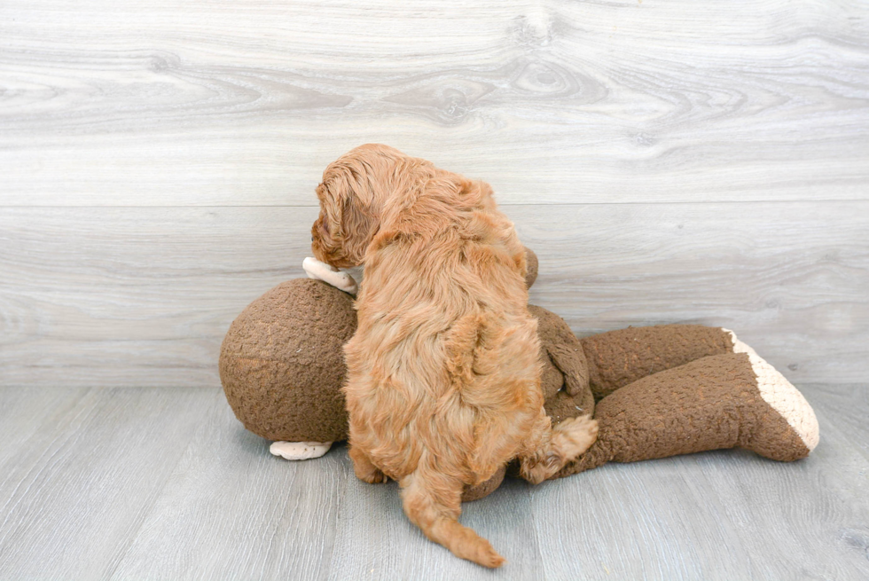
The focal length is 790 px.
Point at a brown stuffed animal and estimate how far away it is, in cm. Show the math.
Location: (575, 374)
Edges: (220, 357), (814, 414)
Size in pixels = sqrt((814 - 220)**2 + (414 - 357)**2) = 597 px
True size ~ 53.1 cm
Distance from the camera = focal length * true size / size in pixels = 790 * 53.1 / 597 = 70.3 cm
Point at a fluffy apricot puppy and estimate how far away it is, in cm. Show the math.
Location: (439, 340)
Edges: (389, 148), (496, 563)
Size in pixels = sqrt((496 - 389)**2 + (563 - 148)**2) = 429 px
True size ~ 33.0 cm
Distance from the camera = focal length * true size / size in pixels = 790 * 33.0 / 429 = 60.8 cm
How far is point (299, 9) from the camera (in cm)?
74.4
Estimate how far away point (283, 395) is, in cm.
68.7
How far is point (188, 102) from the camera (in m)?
0.768
